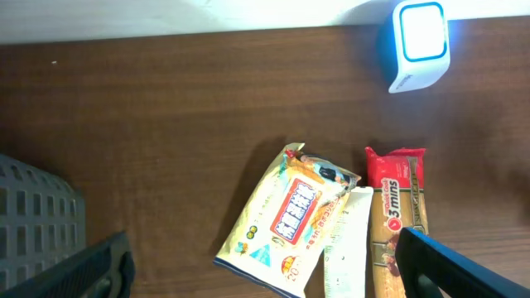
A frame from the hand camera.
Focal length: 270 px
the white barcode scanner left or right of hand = right
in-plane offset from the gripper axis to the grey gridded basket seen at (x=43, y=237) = 25 cm to the left, 14 cm down
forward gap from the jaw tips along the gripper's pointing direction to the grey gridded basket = 15 cm
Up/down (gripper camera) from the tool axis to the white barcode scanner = up
